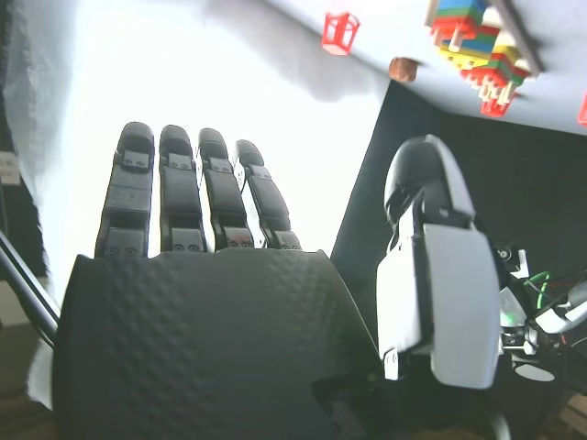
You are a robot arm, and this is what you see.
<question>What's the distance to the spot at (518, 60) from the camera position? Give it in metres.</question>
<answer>0.338</answer>
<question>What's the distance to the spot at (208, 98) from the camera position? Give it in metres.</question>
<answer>0.421</answer>
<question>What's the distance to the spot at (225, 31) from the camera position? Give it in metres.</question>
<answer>0.388</answer>
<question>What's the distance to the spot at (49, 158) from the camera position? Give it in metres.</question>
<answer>0.340</answer>
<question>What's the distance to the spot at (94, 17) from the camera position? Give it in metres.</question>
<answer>0.300</answer>
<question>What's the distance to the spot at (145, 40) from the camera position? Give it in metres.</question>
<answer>0.339</answer>
